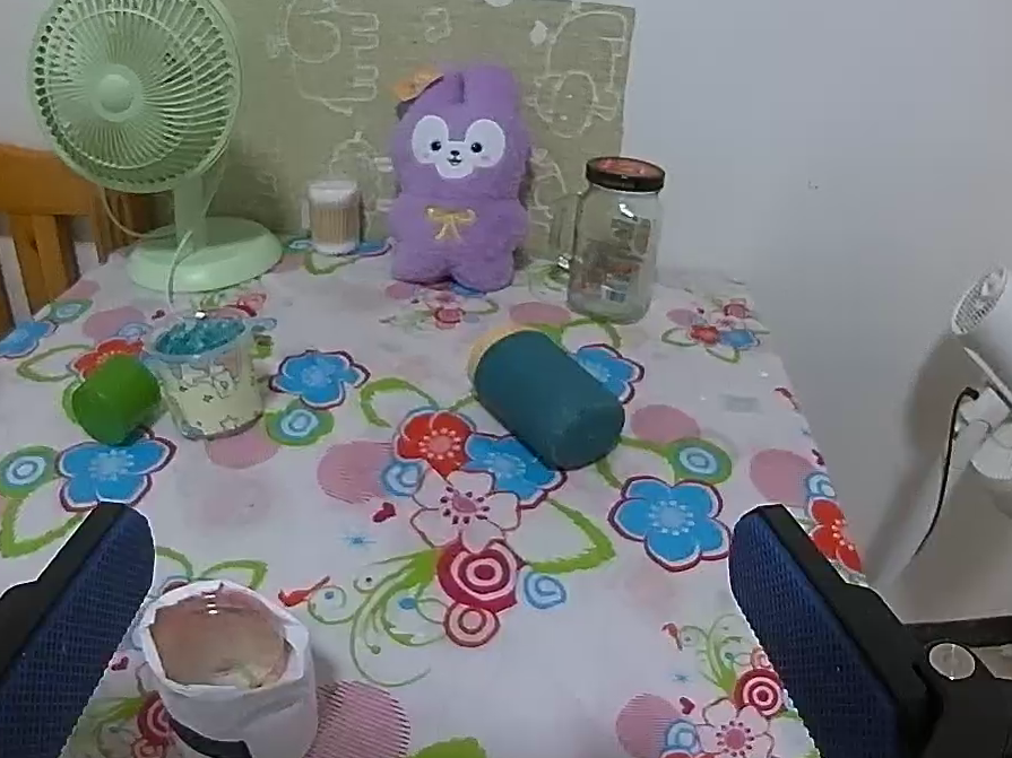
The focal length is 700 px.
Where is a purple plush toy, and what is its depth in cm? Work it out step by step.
Position in the image: (459, 145)
Edge pixels: (457, 281), (461, 68)
Apparent span = sqrt((461 - 457)^2 + (281 - 68)^2) = 213 px
Physical span ≈ 22.0 cm
Depth = focal length * physical span / apparent span = 700 * 22.0 / 213 = 72.3 cm
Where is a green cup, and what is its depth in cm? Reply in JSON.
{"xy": [120, 395], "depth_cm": 44.1}
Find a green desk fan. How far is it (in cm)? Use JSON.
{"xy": [133, 59], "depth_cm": 53.2}
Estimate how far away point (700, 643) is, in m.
0.317
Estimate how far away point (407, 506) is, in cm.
41.5
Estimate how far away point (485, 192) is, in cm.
65.9
